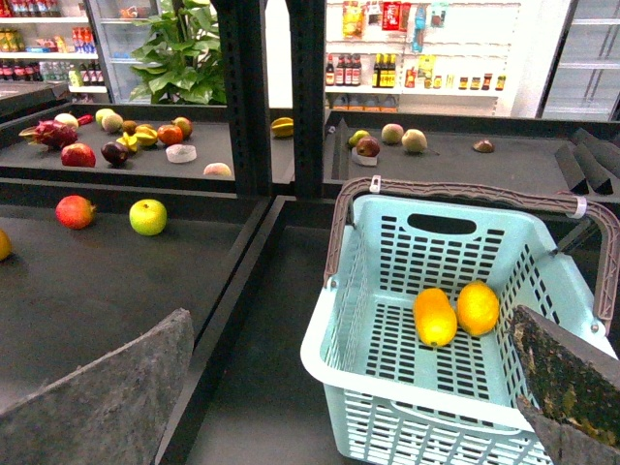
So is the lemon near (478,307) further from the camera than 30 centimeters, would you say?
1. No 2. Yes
2
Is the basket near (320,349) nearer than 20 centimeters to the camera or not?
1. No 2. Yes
1
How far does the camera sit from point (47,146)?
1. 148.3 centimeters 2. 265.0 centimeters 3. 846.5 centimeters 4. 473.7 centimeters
1
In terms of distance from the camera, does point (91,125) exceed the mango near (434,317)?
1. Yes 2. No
1
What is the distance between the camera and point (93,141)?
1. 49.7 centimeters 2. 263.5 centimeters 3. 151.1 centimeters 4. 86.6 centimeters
3
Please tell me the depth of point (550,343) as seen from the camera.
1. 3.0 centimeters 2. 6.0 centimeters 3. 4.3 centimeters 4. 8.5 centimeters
4
